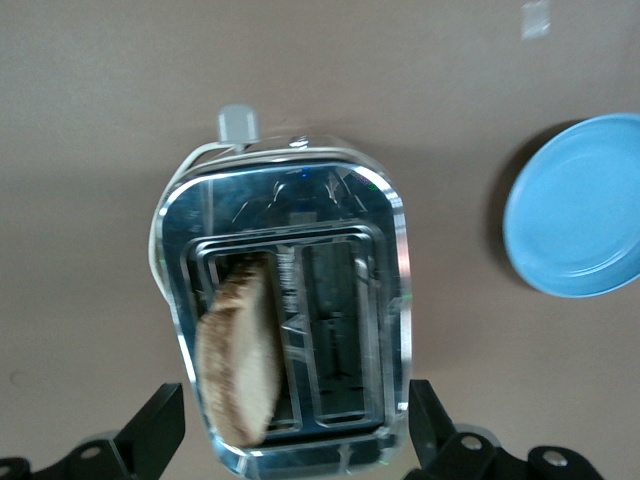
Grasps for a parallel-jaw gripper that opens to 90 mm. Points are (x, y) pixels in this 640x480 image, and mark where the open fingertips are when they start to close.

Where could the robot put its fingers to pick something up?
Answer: [[195, 365], [269, 355]]

